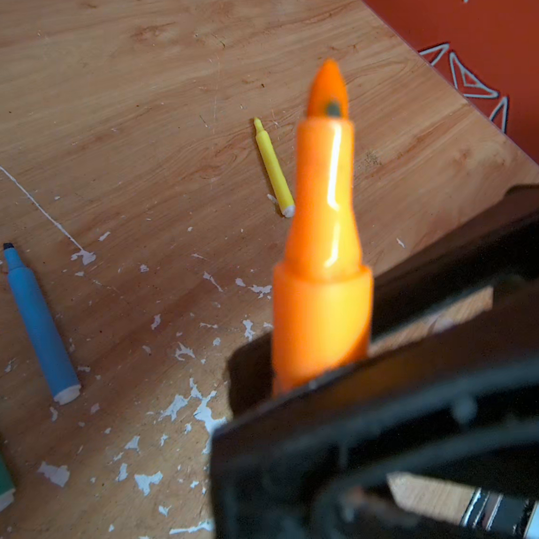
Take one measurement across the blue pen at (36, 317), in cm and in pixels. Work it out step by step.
True size ≈ 12.3 cm
Edge pixels: (6, 243), (71, 401)
Apparent size = √((71 − 6)² + (401 − 243)²) = 171 px
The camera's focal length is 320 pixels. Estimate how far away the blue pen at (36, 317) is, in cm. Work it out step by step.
Distance from the camera = focal length × true size ÷ apparent size = 320 × 12.3 ÷ 171 = 23.0 cm
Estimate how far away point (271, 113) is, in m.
0.384
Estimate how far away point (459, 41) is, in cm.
55.4
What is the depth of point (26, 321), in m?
0.225
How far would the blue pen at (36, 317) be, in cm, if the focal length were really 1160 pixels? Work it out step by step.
Distance from the camera = focal length × true size ÷ apparent size = 1160 × 12.3 ÷ 171 = 83.4 cm
